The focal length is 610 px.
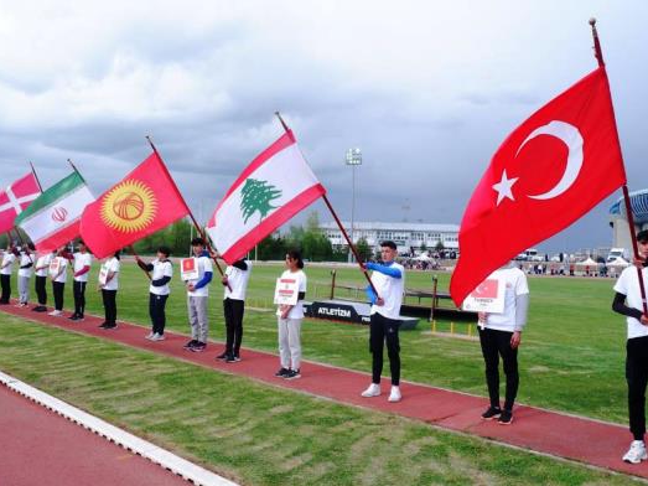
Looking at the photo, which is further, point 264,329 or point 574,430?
point 264,329

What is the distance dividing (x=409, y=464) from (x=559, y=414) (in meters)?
2.75

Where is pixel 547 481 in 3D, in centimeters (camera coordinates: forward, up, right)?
(508, -197, 184)

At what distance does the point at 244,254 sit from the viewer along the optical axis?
9257 mm

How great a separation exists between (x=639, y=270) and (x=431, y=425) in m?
2.65

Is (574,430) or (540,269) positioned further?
(540,269)

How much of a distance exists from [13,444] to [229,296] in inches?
183

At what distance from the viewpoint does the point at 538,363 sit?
10.9m

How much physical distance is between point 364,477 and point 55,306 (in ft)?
47.7

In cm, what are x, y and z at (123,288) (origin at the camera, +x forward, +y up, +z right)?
(2722, -203, -899)

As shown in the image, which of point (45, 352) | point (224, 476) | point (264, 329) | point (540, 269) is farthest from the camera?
point (540, 269)

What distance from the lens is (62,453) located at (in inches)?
227

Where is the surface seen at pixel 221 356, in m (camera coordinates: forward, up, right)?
(10.58, -1.97, -1.79)

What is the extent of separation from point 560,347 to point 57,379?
9.68 metres

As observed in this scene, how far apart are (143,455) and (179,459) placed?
1.30 ft

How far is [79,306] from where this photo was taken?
1540 centimetres

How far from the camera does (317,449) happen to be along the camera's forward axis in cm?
586

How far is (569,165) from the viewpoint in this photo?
598 cm

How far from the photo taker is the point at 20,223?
15.2 m

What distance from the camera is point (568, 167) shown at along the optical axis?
19.6 feet

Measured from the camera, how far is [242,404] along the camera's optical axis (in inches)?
295

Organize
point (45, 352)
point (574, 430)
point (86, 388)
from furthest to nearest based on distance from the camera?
point (45, 352)
point (86, 388)
point (574, 430)

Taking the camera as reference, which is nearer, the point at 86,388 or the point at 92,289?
the point at 86,388
